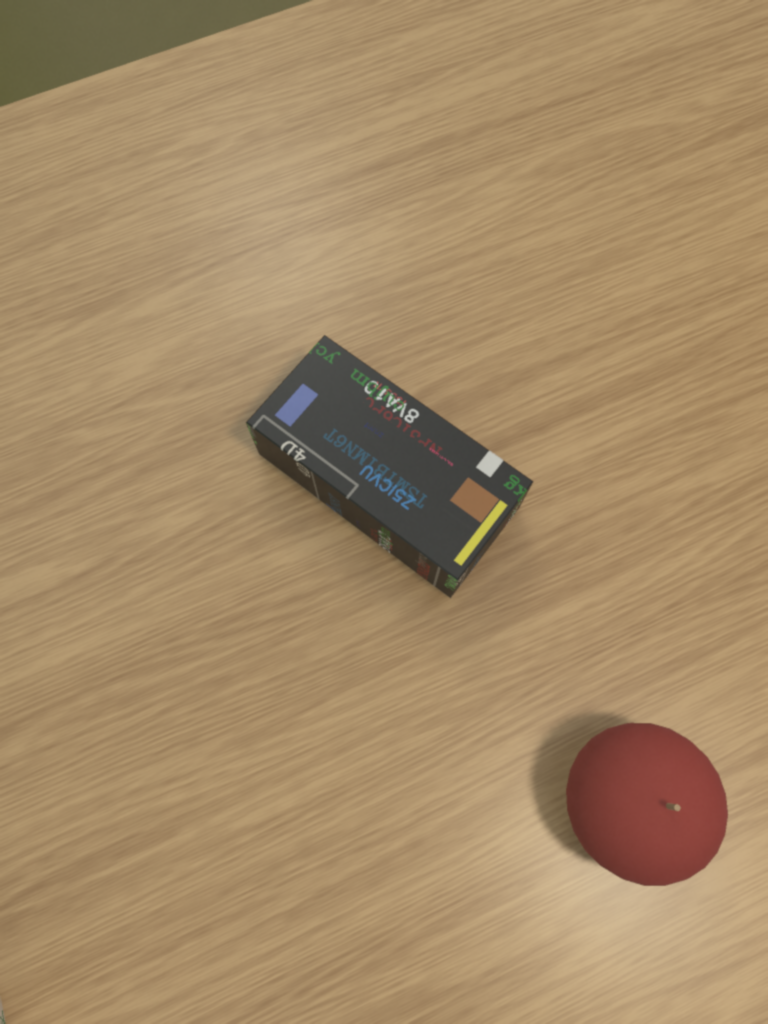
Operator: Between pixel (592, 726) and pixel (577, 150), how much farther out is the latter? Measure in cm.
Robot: 10.8
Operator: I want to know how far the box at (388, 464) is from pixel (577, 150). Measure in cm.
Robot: 27.2
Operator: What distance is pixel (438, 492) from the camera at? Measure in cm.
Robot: 39.1
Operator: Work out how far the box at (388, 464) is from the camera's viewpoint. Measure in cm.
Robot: 39.6
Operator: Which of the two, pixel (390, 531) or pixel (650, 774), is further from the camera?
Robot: pixel (390, 531)
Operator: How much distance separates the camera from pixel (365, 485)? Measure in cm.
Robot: 39.2
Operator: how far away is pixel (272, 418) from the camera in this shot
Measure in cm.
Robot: 40.3
